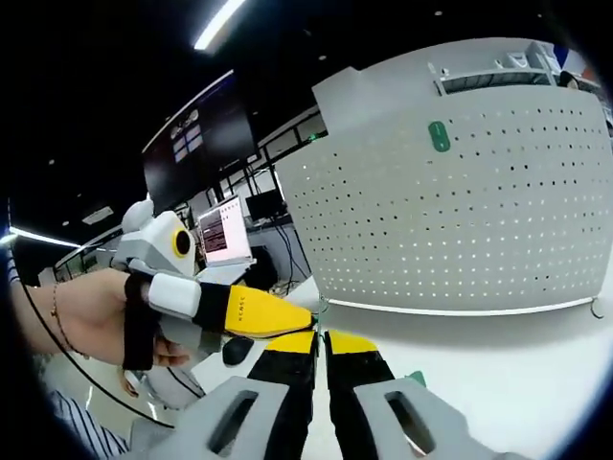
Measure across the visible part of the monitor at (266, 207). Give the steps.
Physical size ≈ 36.7 cm
Endpoints: (262, 192), (269, 216)
Size in pixels = √((269 − 262)² + (216 − 192)²) = 25 px
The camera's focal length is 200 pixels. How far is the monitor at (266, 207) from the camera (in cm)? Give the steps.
Distance from the camera = focal length × physical size ÷ size in pixels = 200 × 36.7 ÷ 25 = 293.6 cm
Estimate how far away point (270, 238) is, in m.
2.530
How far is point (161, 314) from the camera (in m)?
0.092
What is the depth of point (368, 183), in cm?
32.7
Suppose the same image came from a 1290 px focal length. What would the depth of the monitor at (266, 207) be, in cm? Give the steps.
Distance from the camera = focal length × physical size ÷ size in pixels = 1290 × 36.7 ÷ 25 = 1893.7 cm
